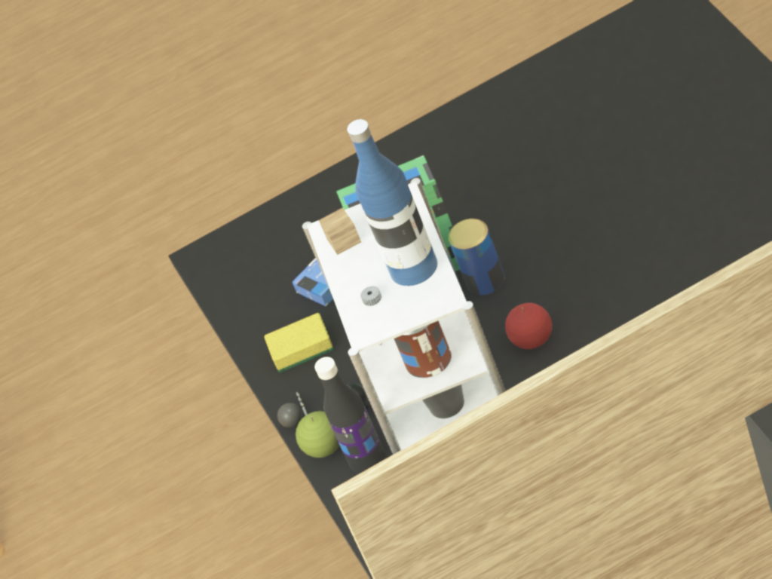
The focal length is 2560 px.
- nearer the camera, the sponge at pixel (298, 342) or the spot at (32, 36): the sponge at pixel (298, 342)
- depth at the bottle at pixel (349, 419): 12.9 feet
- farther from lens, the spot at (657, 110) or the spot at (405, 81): the spot at (405, 81)
